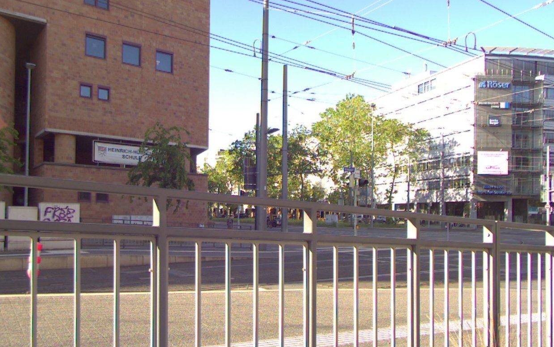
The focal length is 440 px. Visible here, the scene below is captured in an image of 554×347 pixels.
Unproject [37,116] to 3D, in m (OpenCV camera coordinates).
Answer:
(-15.71, -3.63, 27.72)

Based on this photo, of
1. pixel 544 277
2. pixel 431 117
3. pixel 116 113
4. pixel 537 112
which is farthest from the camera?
pixel 431 117

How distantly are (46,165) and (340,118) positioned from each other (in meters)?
51.2

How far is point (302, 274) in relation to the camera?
9.95 meters

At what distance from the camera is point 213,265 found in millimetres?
11209

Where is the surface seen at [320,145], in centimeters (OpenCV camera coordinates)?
(582, -365, 6297)

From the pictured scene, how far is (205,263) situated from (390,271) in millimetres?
4650

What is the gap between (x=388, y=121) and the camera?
64.7m

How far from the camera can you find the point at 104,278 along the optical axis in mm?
8476

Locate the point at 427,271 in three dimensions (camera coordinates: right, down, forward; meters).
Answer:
(3.56, 2.27, 10.95)

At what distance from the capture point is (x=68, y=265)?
33.2ft

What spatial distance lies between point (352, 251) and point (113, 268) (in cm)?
906

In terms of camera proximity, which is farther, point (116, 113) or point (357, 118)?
point (357, 118)

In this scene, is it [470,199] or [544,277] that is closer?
[544,277]

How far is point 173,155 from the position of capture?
83.0 ft

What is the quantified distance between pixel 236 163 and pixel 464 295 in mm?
62211

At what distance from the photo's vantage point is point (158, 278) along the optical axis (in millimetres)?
8711

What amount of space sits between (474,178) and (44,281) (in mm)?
71221

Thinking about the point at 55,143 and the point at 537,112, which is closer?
the point at 55,143

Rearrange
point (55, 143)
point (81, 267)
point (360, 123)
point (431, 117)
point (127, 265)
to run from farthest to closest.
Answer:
1. point (431, 117)
2. point (360, 123)
3. point (55, 143)
4. point (127, 265)
5. point (81, 267)

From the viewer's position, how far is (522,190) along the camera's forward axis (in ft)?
232

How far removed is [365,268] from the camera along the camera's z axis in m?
11.2

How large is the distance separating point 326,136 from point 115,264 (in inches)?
2150
